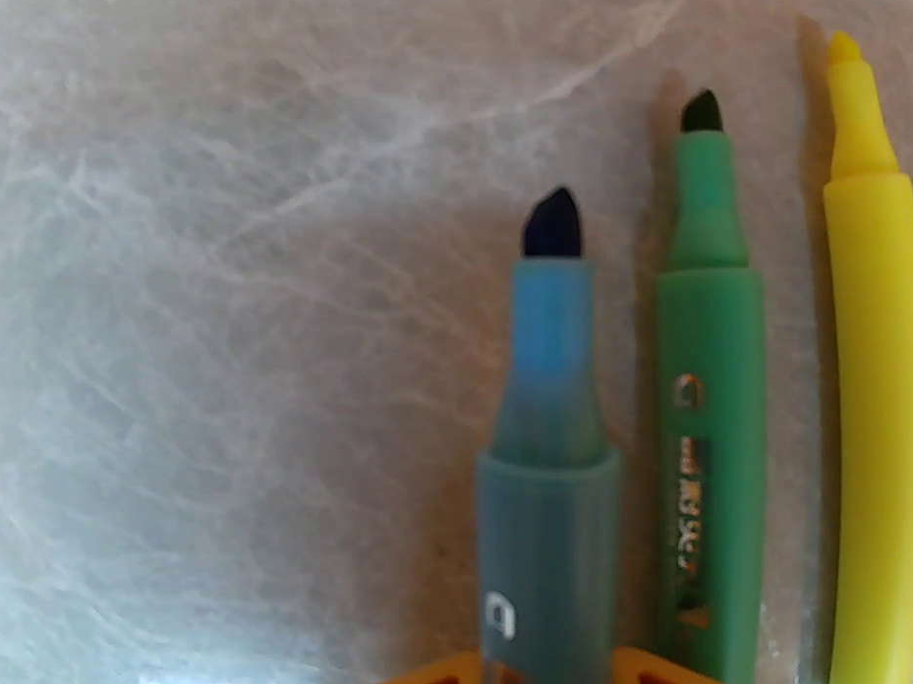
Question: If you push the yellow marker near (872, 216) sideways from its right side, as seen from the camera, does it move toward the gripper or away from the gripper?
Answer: toward the gripper

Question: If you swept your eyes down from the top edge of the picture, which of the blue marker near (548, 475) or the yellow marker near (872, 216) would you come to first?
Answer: the yellow marker

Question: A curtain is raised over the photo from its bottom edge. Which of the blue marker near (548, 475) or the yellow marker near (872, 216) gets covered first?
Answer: the blue marker

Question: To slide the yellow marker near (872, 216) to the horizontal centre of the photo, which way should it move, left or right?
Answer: left

